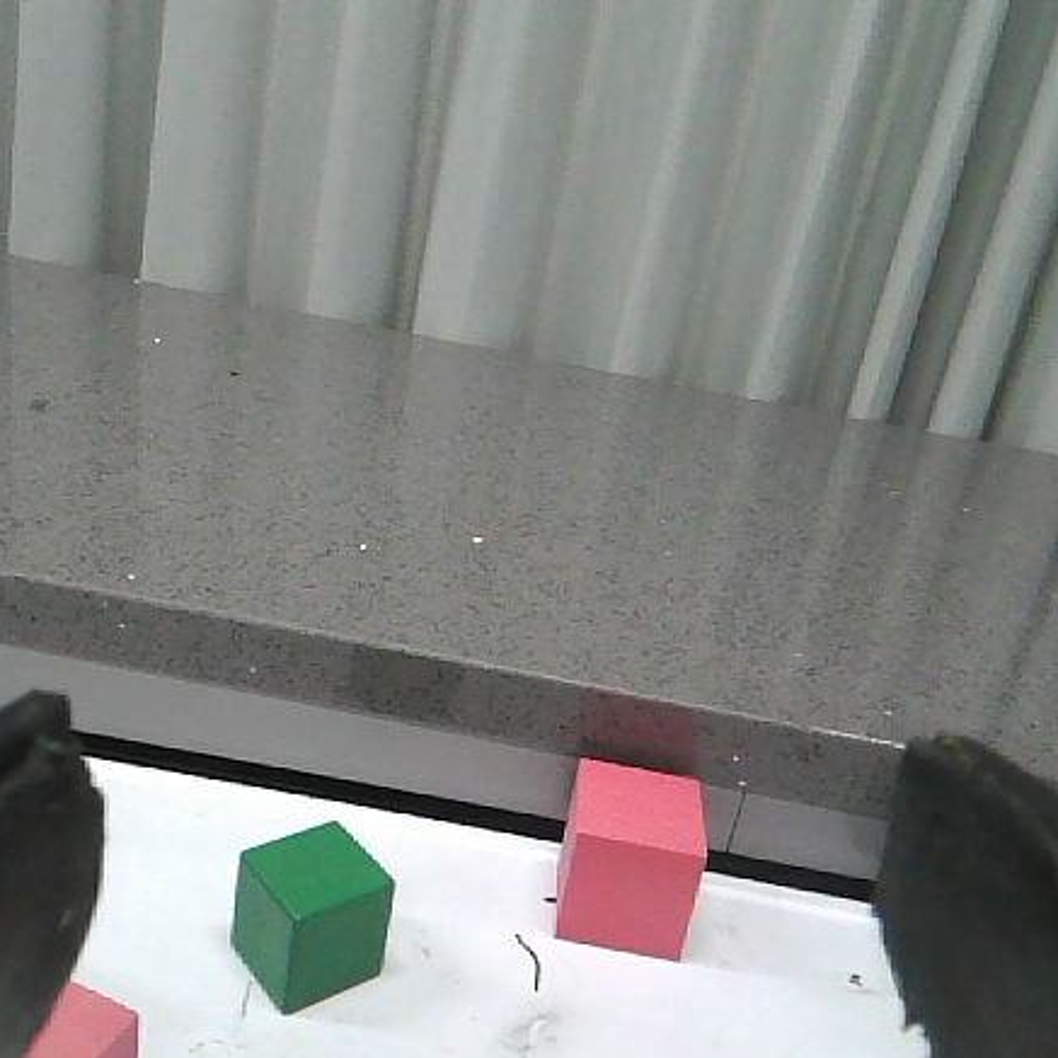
Q1. Teleop here, how wide is the red cube at (633, 853) so I can set the jaws, in millimeters?
A1. 61 mm.

Q2. What's the z-distance of the red cube at (633, 853) from the camera, in millimeters?
A2. 528 mm.

